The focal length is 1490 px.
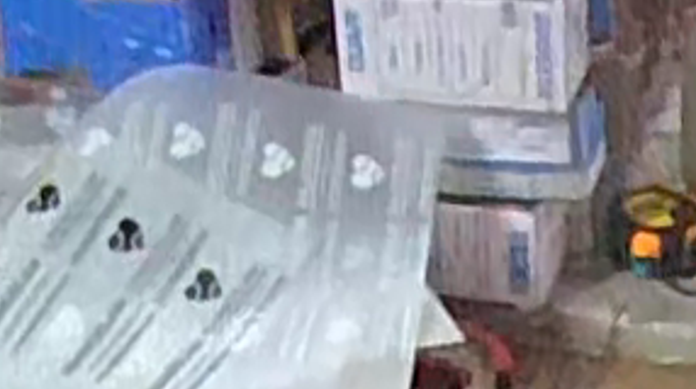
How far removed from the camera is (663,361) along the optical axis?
1016 millimetres

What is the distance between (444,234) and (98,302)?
254 mm

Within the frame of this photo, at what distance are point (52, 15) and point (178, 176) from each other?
0.495 ft

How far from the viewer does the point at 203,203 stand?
92.3 centimetres

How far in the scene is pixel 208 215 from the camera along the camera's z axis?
0.920m

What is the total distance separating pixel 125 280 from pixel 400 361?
0.181 meters

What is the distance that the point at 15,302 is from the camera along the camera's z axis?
886mm

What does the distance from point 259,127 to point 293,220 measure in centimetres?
6.5

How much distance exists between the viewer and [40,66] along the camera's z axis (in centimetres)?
101.0

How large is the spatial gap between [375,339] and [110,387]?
151 millimetres

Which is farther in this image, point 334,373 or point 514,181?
point 514,181

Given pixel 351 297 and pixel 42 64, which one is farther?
pixel 42 64

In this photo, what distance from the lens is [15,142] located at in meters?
1.096

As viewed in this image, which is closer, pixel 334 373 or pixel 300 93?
pixel 334 373

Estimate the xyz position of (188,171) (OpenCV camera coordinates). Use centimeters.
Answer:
(-9.9, -1.4, 93.1)

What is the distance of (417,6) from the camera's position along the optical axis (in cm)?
94.1

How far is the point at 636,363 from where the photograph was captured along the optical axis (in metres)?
1.029

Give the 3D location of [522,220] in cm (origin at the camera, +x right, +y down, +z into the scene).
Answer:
(11.9, 1.7, 101.6)

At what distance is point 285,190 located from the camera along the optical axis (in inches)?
36.93

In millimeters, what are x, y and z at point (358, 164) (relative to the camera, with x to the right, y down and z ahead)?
(7, -20, 962)

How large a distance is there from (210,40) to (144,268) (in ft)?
0.541
